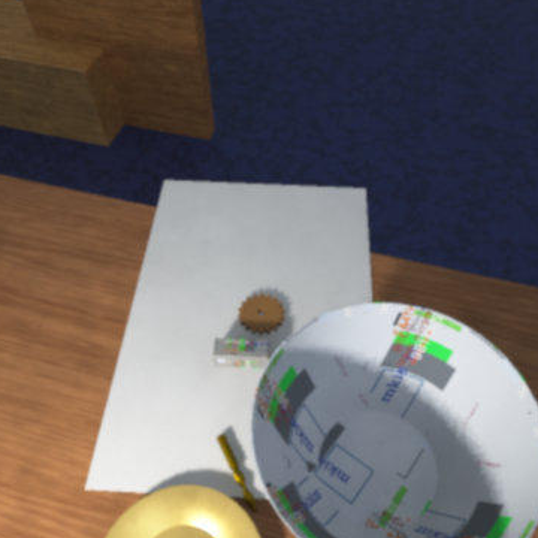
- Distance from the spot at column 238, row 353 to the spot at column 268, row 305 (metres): 0.084
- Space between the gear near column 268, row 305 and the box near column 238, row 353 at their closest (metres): 0.020
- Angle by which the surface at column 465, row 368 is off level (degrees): 63
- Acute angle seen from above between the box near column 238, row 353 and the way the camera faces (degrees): 87
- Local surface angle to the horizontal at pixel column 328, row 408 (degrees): 53
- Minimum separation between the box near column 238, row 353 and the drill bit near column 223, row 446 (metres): 0.080
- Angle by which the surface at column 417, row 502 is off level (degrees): 0
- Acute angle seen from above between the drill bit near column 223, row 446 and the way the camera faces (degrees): 26
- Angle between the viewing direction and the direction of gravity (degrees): 38
